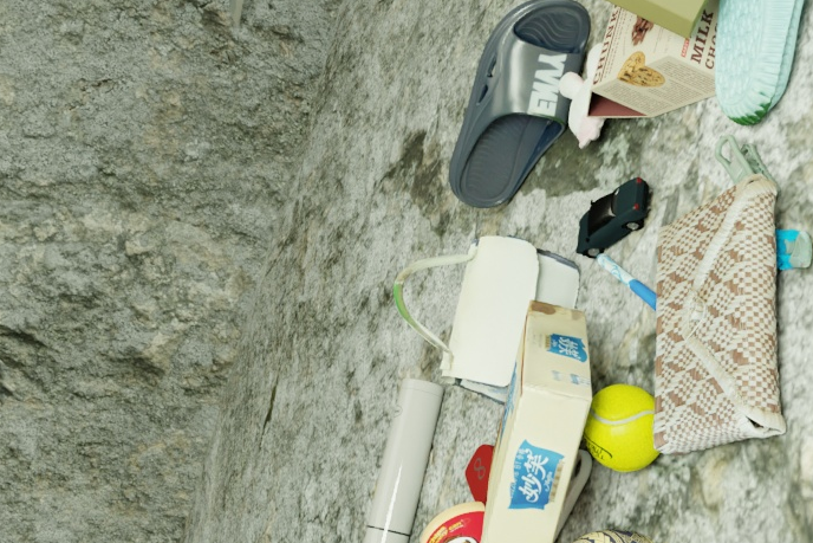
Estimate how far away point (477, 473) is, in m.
1.09
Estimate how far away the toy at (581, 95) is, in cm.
111.9
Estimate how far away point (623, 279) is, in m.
0.95
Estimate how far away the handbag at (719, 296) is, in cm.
77.2
